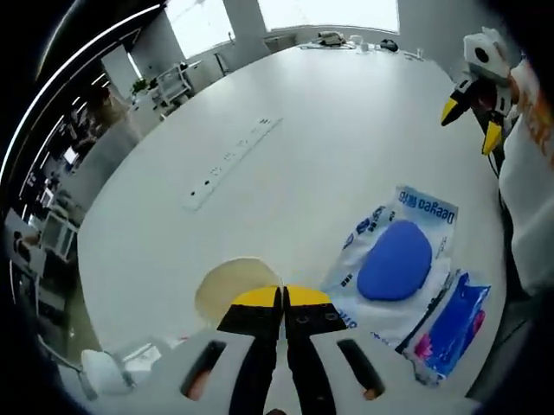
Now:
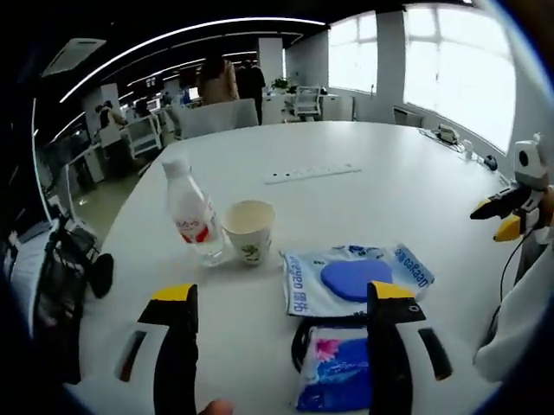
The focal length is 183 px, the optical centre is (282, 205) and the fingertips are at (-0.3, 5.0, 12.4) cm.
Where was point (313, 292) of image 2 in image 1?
[374, 320]
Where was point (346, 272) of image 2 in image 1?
[383, 264]
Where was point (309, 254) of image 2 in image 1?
[330, 278]
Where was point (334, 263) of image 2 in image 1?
[361, 264]
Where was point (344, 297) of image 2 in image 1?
[405, 296]
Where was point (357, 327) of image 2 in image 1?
[432, 308]
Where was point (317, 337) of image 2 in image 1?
[411, 349]
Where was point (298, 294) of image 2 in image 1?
[370, 336]
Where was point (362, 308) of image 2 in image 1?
[429, 292]
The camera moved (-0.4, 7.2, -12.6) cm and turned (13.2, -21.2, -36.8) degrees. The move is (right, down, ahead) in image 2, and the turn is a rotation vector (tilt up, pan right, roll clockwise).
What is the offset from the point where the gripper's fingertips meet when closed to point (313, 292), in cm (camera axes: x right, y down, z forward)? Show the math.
Same point in image 1: (374, 320)
Lens distortion: too large to triangulate
Depth by eye ≈ 19.9 cm
Right of the camera ≈ 3.7 cm
Down from the camera ≈ 10.4 cm
From the fingertips = (right, down, depth) − fingertips = (3.7, 10.4, 19.9) − (-0.3, 5.0, 12.4) = (4.0, 5.4, 7.5) cm
Would the fingertips close on that exact spot? no
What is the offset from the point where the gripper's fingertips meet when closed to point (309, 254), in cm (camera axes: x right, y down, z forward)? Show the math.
Same point in image 1: (330, 278)
Lens distortion: small
Without the rotation = (330, 278) rotated by (-13.2, 21.2, 36.8) degrees = (332, 390)
Parallax in y = 390 − 254 = 136 px
Pixels from centre = 390 − 205 = 185 px
Depth = (focal length × move down − pixels from centre × move ahead) / parallax = (183 × 7.2 − 185 × (-12.6)) / 136 = (1317.6 − (-2331)) / 136 = 3648.6 / 136 = 26.8 cm
Right of the camera ≈ 4.1 cm
Down from the camera ≈ 7.4 cm
From the fingertips = (right, down, depth) − fingertips = (4.1, 7.4, 26.8) − (-0.3, 5.0, 12.4) = (4.4, 2.4, 14.4) cm
Would the fingertips close on that exact spot? no
